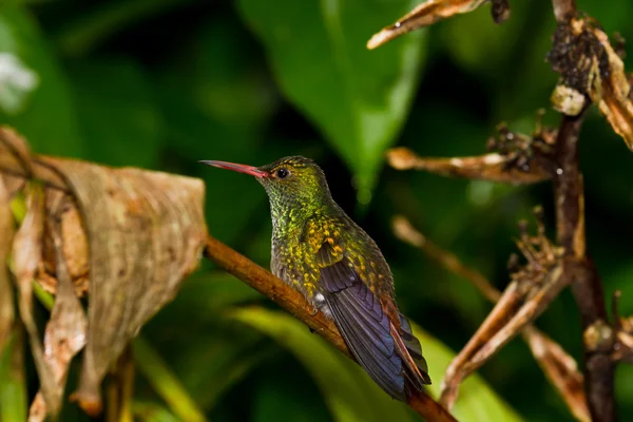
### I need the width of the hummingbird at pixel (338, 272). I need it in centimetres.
3.0 centimeters.

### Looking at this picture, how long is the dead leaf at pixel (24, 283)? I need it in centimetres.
5.6 centimeters.

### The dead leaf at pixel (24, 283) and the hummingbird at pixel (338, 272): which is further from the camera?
The hummingbird.

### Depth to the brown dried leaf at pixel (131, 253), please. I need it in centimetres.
33.8 centimeters.

